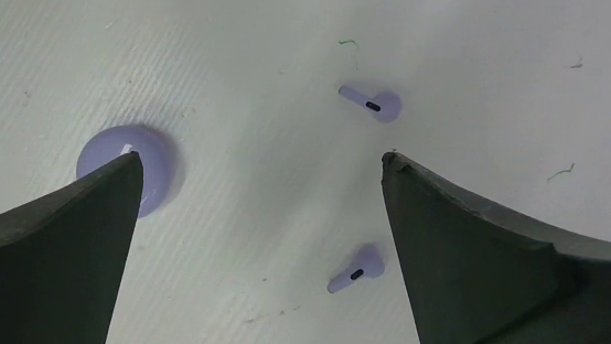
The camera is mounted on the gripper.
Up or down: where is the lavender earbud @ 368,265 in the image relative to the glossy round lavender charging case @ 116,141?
down
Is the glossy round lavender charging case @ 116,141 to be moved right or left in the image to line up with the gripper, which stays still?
right
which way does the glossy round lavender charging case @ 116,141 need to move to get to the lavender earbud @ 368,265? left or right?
right
